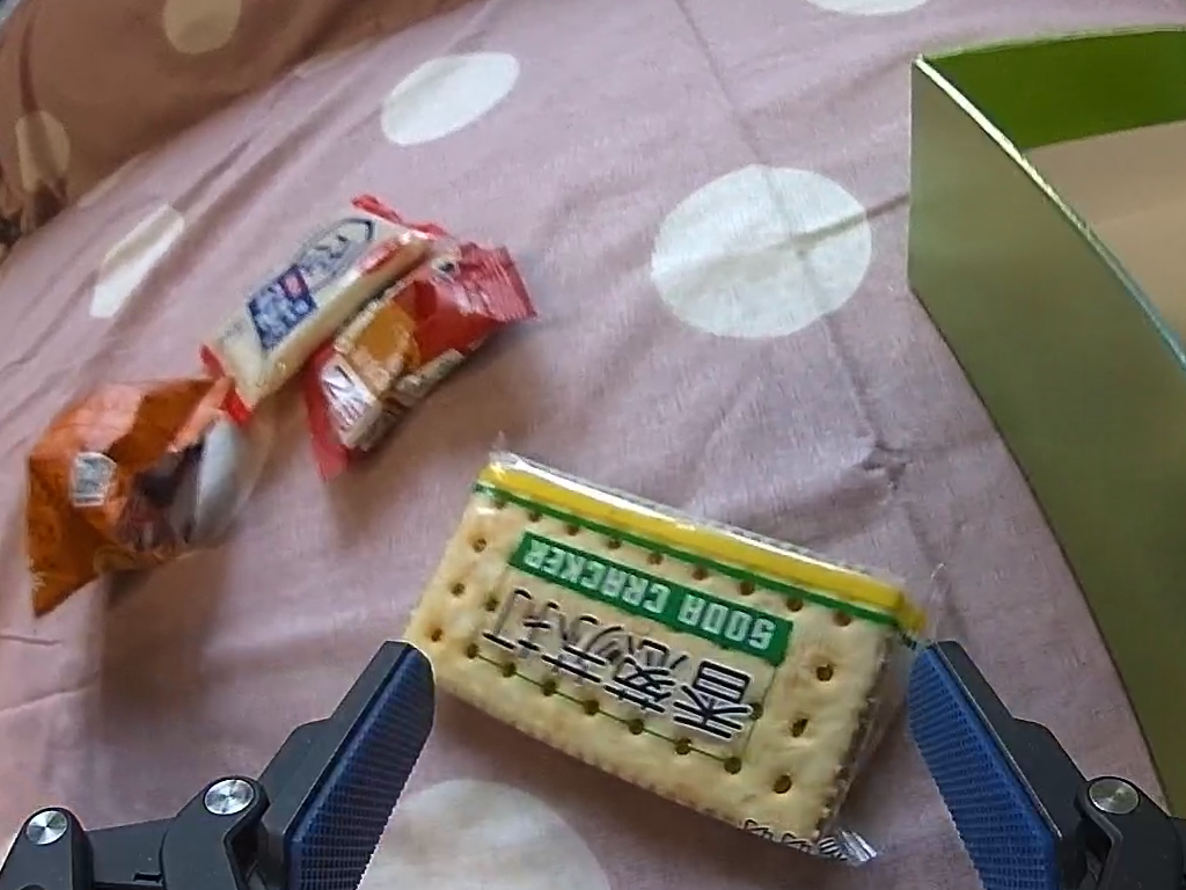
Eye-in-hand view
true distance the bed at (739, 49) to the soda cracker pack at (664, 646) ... 0.24 m.
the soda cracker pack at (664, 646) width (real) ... 0.05 m.
